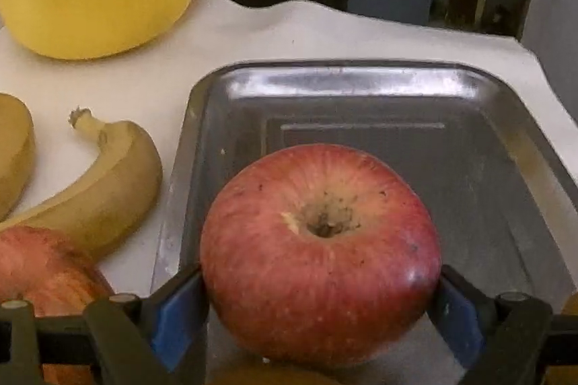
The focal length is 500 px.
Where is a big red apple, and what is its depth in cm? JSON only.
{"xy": [319, 246], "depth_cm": 12.2}
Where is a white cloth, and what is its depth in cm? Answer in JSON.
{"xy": [147, 85], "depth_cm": 33.4}
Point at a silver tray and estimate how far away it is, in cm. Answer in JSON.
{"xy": [513, 219], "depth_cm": 23.9}
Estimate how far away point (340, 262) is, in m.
0.119
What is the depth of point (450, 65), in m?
0.329
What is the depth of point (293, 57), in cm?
38.4
